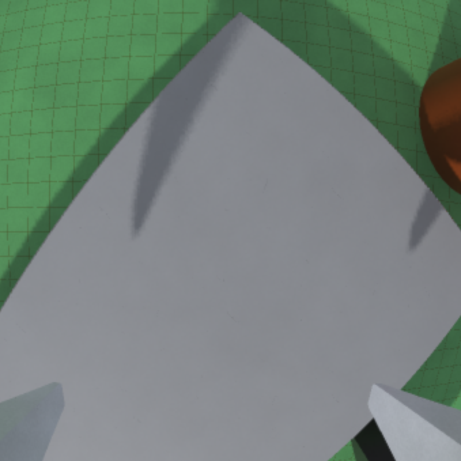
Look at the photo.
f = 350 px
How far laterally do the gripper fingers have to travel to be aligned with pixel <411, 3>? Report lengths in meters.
right 0.110
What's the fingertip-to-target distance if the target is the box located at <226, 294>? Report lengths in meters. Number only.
0.041
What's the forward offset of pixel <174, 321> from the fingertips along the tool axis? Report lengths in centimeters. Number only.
2.9
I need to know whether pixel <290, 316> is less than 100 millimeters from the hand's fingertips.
Yes
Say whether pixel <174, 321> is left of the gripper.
Yes
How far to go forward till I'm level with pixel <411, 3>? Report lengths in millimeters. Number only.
59
